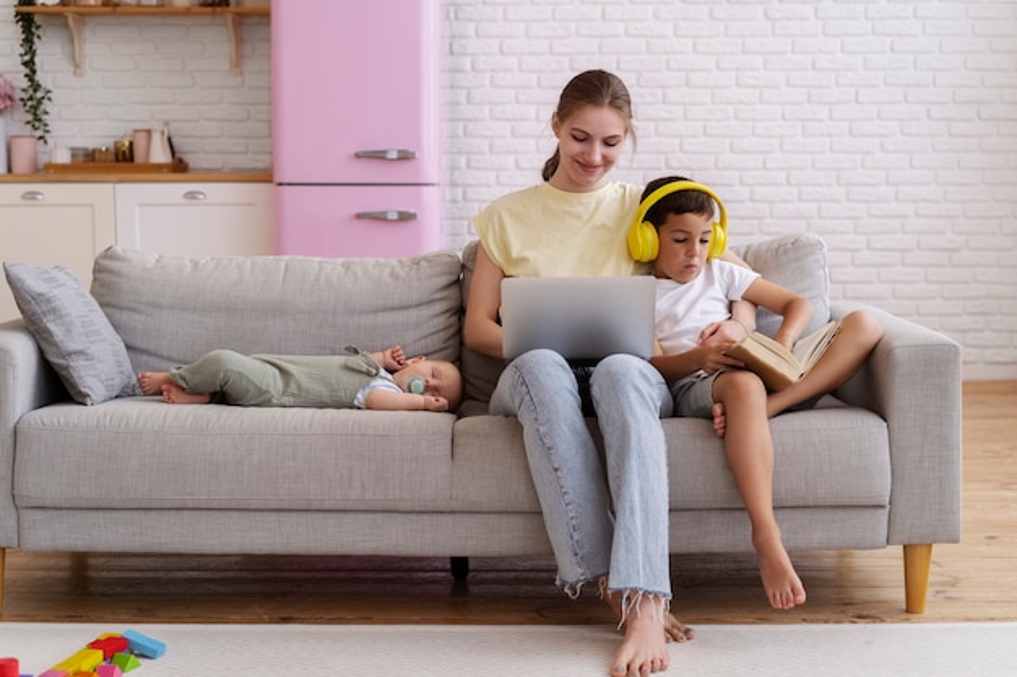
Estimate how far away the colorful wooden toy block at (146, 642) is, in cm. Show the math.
Endpoints: (121, 633), (165, 652)
Actual size ≈ 9.0 cm
Size in the image = √((165 - 121)² + (652 - 633)²) = 48 px
Focal length ≈ 1320 px
Depth = focal length · actual size / size in the image = 1320 · 9.0 / 48 = 247.5 cm
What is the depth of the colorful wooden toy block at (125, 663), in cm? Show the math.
Endpoints: (117, 654), (135, 669)
Actual size ≈ 4.3 cm
Size in the image = √((135 - 117)² + (669 - 654)²) = 23 px
Depth = focal length · actual size / size in the image = 1320 · 4.3 / 23 = 246.8 cm
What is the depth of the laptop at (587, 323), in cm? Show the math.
Endpoints: (499, 317), (654, 315)
Actual size ≈ 31.2 cm
Size in the image = √((654 - 499)² + (317 - 315)²) = 155 px
Depth = focal length · actual size / size in the image = 1320 · 31.2 / 155 = 265.7 cm
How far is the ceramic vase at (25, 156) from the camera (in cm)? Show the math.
Endpoints: (23, 135), (23, 174)
Actual size ≈ 16.6 cm
Size in the image = 174 - 135 = 39 px
Depth = focal length · actual size / size in the image = 1320 · 16.6 / 39 = 561.8 cm
